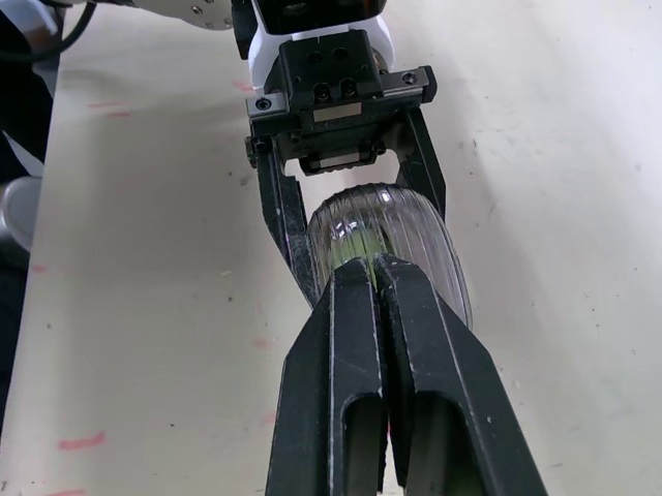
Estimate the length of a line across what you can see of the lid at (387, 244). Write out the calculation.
Real size ≈ 4.9 cm
Opposite edges: (309, 226), (460, 262)
Apparent size = √((460 − 309)² + (262 − 226)²) = 155 px
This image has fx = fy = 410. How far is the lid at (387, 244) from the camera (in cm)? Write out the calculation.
Distance = focal length × real size / apparent size = 410 × 4.9 / 155 = 13.0 cm
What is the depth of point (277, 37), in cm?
14.3
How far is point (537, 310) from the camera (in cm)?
21.0
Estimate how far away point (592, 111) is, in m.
0.28
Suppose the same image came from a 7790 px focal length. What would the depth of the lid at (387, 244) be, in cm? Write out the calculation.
Distance = focal length × real size / apparent size = 7790 × 4.9 / 155 = 246.3 cm
